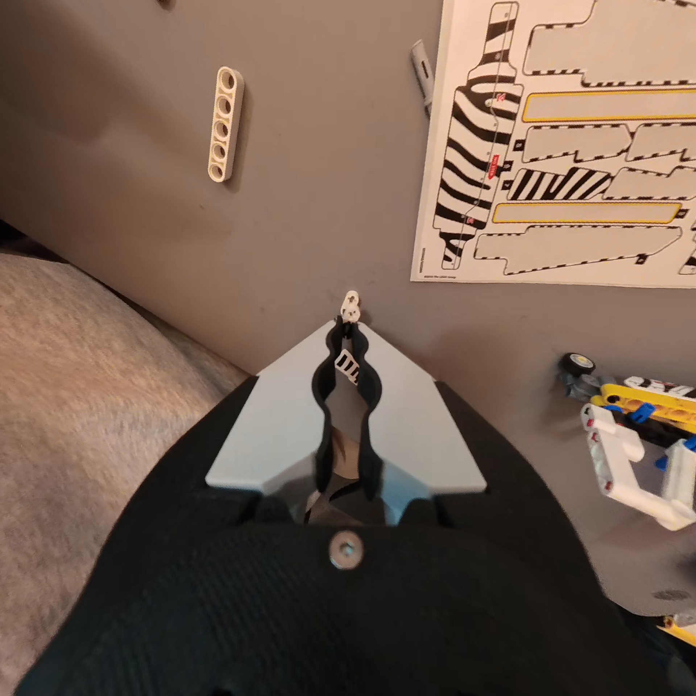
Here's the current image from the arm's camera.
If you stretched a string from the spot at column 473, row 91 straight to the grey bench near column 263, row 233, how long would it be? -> Just about 10.4 cm.
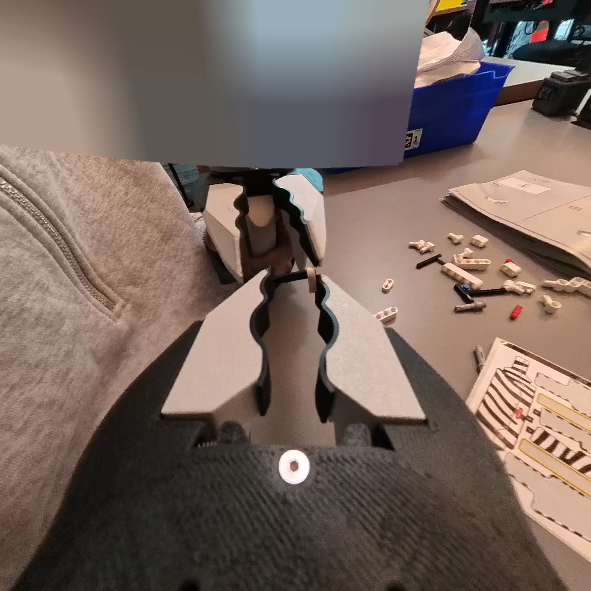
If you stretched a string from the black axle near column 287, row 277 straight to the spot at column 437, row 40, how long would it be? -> Just about 50.6 cm.
